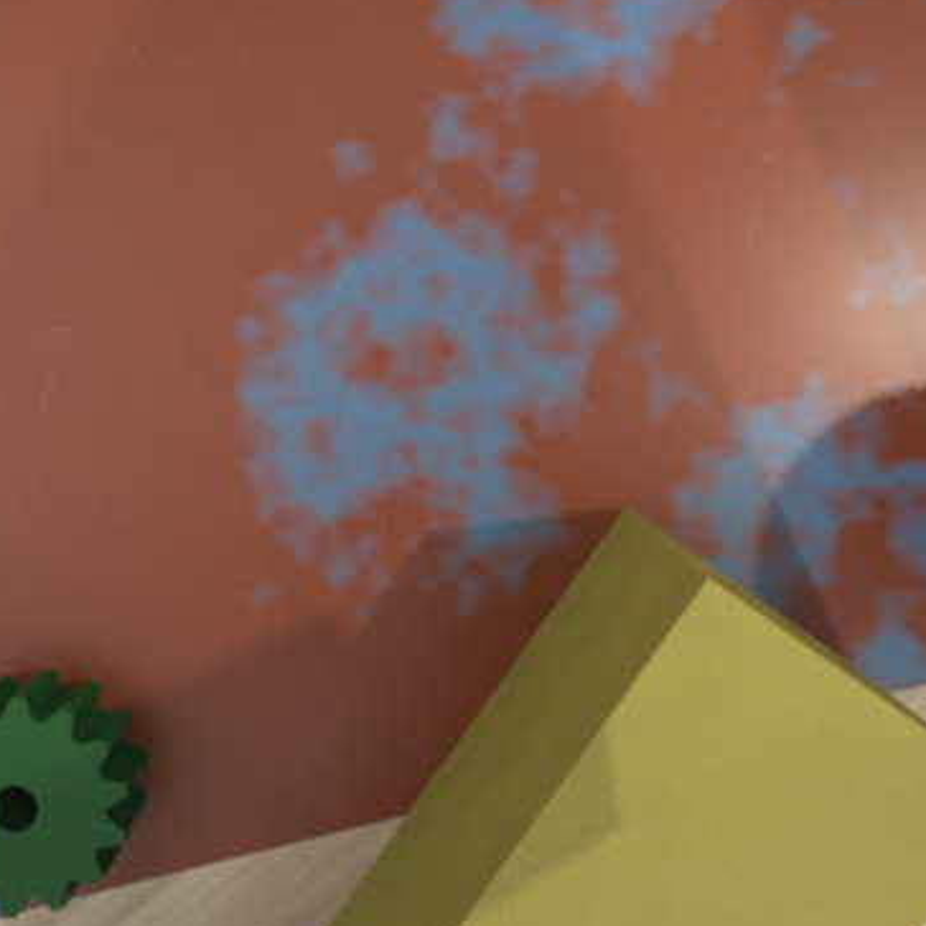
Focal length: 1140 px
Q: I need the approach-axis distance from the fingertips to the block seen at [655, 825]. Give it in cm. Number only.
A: 4.6
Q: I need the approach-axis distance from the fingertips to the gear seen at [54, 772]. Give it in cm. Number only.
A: 8.9
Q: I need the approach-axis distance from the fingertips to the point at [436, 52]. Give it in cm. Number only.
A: 14.6
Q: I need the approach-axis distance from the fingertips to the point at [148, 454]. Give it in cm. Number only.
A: 12.3
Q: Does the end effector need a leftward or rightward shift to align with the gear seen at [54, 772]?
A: left
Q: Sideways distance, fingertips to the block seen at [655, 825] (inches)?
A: right by 1.2
